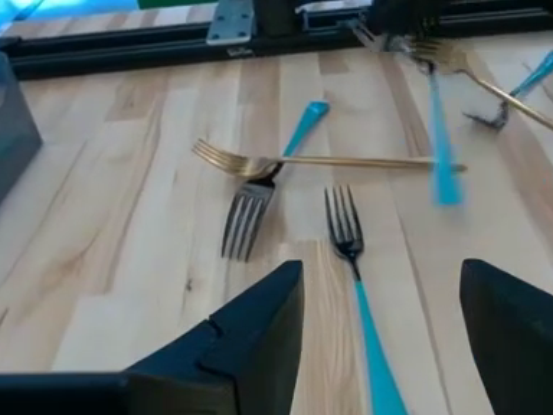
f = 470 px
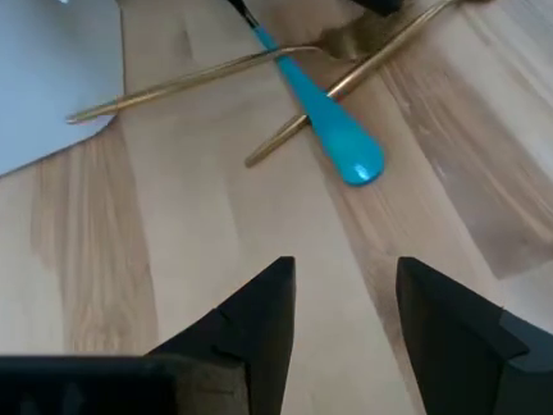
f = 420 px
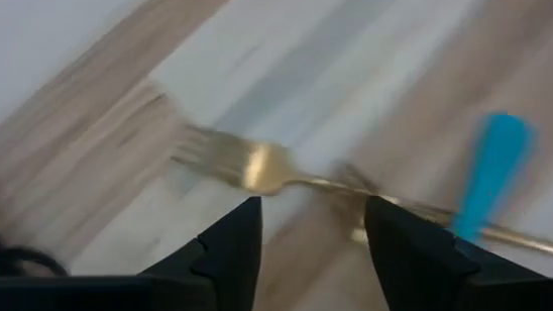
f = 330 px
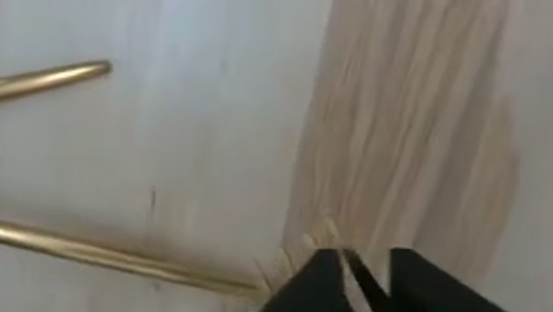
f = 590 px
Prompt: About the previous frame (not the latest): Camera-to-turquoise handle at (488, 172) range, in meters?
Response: about 0.147 m

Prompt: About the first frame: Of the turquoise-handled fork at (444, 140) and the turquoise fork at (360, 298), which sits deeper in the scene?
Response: the turquoise-handled fork

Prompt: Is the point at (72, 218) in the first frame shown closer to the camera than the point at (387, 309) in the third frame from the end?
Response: no

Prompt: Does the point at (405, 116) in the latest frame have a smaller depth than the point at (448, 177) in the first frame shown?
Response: yes

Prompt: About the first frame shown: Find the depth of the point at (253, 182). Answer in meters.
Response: about 0.366 m

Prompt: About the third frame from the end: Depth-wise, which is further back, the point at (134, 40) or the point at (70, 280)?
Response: the point at (134, 40)

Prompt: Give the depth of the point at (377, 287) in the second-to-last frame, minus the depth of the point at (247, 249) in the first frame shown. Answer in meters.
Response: -0.183 m

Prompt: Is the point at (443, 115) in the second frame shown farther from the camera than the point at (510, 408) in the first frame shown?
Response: yes

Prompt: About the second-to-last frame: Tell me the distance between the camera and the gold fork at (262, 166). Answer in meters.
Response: about 0.159 m

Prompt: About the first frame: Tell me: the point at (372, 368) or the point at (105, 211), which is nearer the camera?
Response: the point at (372, 368)

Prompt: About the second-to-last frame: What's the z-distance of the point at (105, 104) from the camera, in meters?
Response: about 0.172 m

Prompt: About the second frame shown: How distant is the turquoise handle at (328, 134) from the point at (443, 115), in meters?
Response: about 0.050 m

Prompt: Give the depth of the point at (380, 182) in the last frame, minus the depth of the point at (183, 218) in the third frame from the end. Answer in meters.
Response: -0.033 m

